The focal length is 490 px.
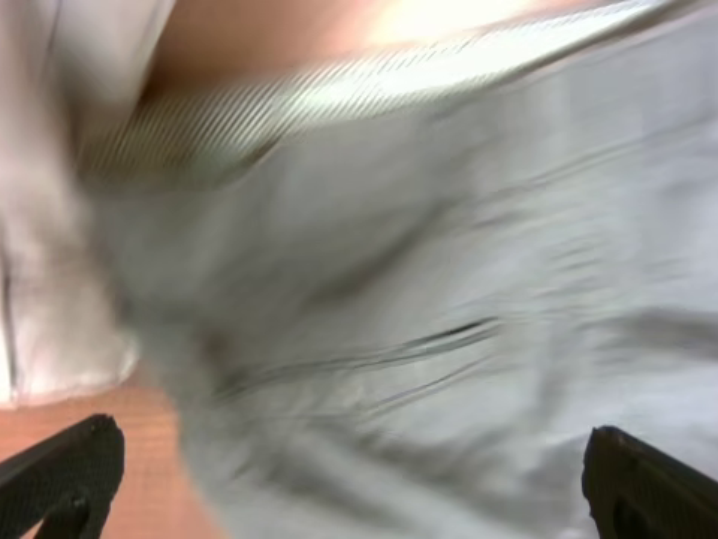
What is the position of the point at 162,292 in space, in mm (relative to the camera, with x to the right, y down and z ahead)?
(-81, 10, 200)

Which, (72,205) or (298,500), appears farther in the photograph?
(298,500)

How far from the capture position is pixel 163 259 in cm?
19.4

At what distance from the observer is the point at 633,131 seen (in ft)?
0.589

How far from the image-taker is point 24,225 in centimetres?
13.0

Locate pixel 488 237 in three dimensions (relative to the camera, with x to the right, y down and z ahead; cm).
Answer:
(5.2, -1.3, 19.5)

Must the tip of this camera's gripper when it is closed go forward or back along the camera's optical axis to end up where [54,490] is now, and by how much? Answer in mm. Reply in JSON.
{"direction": "back", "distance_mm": 21}

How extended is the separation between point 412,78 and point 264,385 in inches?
5.70

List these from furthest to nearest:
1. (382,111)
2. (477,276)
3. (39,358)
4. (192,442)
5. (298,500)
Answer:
1. (298,500)
2. (192,442)
3. (477,276)
4. (382,111)
5. (39,358)

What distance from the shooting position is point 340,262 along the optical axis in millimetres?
198

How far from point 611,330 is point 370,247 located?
0.382ft

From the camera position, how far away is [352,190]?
185mm

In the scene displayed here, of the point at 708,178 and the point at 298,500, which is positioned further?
the point at 298,500

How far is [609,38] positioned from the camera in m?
0.166

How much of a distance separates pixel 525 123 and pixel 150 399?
7.83 inches

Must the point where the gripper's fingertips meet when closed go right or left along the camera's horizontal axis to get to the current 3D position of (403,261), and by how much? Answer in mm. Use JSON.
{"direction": "right", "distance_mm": 19}

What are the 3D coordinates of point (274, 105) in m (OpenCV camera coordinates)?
(-0.030, -0.058, 0.171)

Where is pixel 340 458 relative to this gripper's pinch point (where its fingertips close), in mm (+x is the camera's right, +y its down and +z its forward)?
(-8, 61, 148)

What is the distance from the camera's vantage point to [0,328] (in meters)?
0.132

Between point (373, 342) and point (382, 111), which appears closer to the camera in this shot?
point (382, 111)

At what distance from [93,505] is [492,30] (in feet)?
0.564

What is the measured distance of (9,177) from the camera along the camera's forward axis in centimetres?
12.5

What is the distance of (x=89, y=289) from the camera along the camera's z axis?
144 mm

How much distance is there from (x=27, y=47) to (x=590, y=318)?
0.223m

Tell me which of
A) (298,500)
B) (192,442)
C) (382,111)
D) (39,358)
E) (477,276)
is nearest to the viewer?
(39,358)

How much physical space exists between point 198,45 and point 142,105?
0.029 meters

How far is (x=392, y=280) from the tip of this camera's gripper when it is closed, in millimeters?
112
